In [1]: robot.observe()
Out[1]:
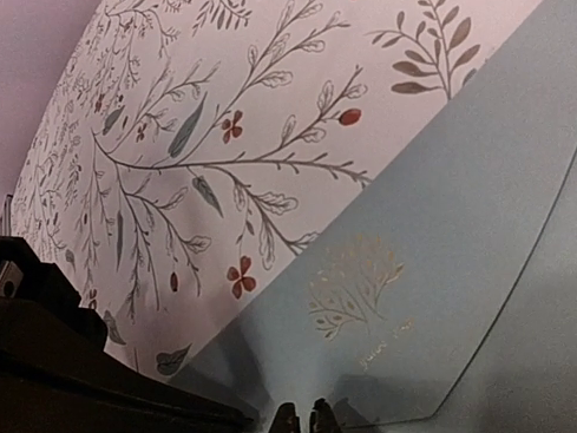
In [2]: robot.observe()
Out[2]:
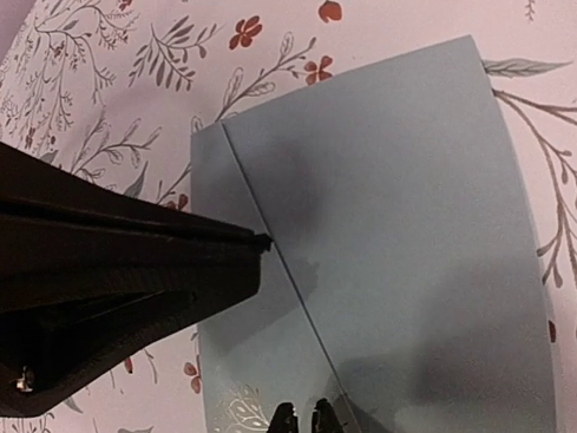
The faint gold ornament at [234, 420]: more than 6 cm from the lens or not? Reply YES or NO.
YES
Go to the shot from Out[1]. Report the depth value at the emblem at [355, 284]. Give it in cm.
10.5 cm
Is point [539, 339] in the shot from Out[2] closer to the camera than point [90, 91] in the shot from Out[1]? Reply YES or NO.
YES
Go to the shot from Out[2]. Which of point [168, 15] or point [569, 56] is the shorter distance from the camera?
Point [569, 56]
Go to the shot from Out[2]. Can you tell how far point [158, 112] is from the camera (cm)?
17.5 cm
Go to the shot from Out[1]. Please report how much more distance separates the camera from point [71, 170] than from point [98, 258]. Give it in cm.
7.9 cm
